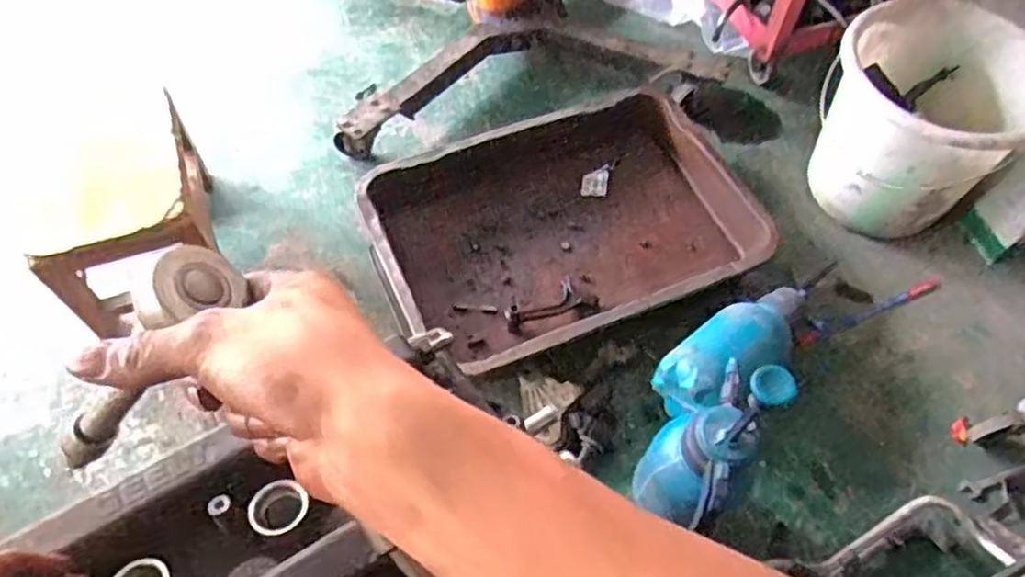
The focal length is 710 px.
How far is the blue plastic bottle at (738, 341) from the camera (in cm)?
114.8
